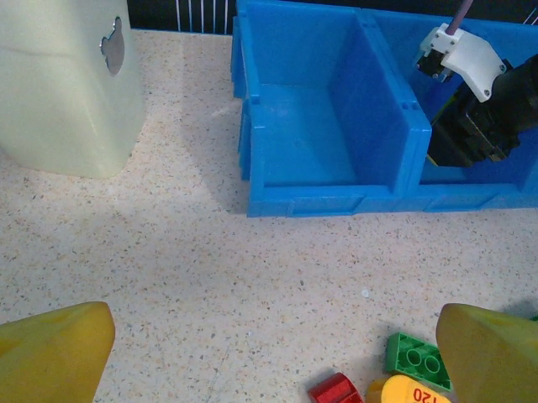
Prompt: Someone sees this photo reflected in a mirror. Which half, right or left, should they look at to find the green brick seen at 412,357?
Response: Left

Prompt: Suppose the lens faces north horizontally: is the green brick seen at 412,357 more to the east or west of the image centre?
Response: East

